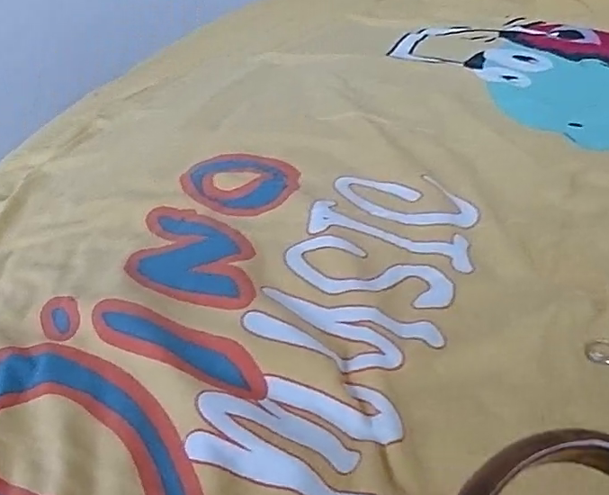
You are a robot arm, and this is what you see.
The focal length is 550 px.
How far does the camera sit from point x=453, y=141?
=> 0.478 meters.
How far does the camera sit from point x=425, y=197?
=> 0.410 meters.
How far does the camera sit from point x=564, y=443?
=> 0.114 meters.
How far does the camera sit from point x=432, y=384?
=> 0.272 meters.
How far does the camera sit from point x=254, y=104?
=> 0.588 meters.
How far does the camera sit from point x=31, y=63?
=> 1.410 meters.
